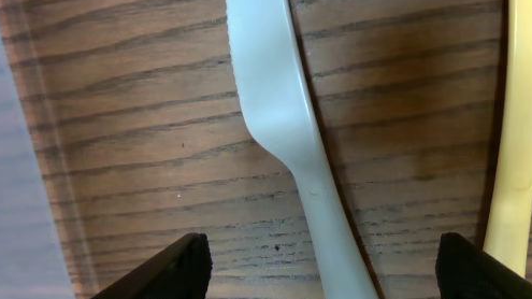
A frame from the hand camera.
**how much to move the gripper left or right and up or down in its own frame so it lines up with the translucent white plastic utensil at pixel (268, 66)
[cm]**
left 1.5 cm, up 4.2 cm

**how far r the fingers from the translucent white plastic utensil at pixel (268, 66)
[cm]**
~5.5 cm

